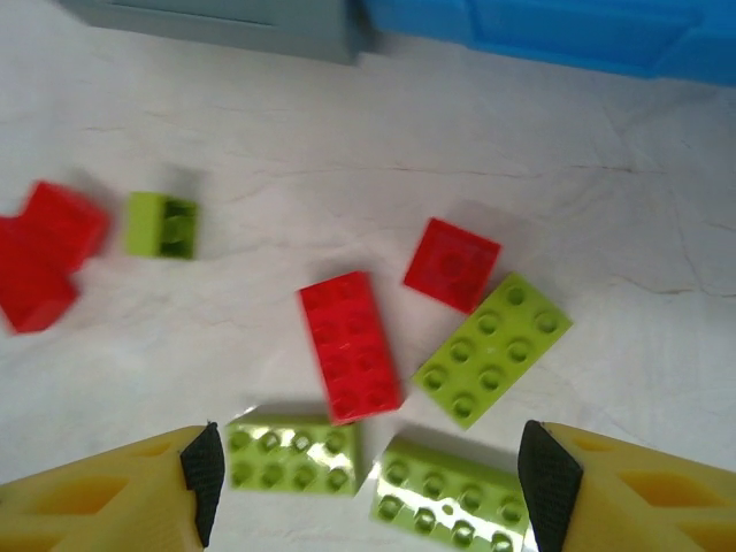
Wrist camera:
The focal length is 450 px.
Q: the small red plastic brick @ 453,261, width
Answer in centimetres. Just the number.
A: 3.1
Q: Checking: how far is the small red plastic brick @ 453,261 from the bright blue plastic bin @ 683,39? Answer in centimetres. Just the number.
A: 10.4
